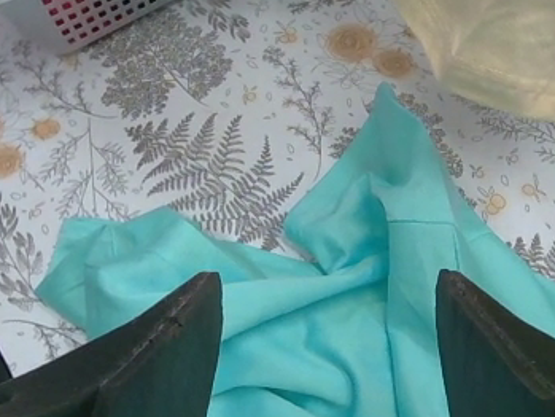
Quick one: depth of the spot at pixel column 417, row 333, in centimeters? 34.1 centimeters.
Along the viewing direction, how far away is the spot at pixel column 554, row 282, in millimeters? 368 millimeters.
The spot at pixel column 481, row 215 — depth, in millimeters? 418 millimeters.
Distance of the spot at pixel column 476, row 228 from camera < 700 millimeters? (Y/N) Y.
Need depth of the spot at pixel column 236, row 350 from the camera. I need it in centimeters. 35.0 centimeters.
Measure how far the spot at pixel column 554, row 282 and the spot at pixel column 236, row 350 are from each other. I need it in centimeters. 19.5 centimeters.
